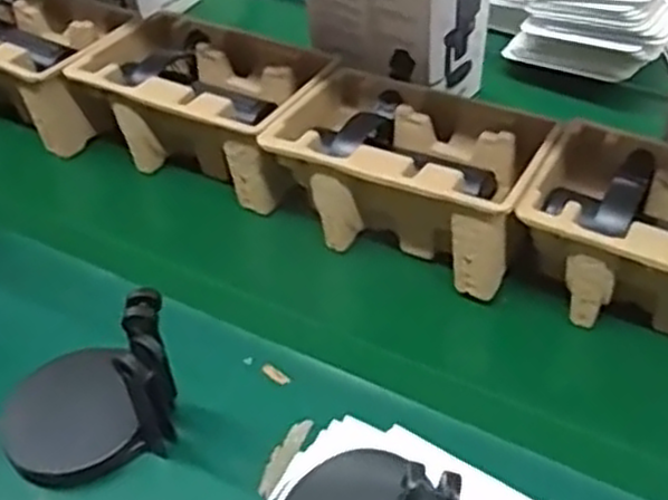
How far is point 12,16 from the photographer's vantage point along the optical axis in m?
0.892

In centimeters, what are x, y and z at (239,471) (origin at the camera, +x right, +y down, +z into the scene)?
(-6.2, 14.9, 57.4)

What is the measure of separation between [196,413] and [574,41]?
575 mm

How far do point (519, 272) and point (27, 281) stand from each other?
42.3 centimetres

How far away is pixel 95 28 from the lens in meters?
0.844

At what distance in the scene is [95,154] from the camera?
0.882 metres

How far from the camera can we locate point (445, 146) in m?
0.698

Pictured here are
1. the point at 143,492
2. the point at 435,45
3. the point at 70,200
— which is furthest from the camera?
the point at 70,200

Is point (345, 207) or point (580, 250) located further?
point (345, 207)

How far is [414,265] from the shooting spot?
71.7 cm

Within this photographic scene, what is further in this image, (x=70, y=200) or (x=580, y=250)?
(x=70, y=200)

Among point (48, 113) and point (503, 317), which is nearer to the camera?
point (503, 317)

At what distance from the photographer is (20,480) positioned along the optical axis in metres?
0.578

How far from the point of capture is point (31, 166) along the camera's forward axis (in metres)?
0.903

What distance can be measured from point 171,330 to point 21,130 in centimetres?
38.7

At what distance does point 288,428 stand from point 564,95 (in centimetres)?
54.8

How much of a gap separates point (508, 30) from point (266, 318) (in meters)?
0.473

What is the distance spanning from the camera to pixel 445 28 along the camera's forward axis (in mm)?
785

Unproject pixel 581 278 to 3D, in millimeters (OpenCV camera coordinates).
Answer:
(190, 22, 609)

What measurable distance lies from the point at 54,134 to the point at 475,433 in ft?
1.719

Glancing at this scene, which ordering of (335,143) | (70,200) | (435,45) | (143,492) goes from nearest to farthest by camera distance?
(143,492)
(335,143)
(435,45)
(70,200)

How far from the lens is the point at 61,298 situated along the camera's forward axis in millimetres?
700

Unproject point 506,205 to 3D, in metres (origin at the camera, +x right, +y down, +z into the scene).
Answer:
(0.128, -0.033, 0.591)
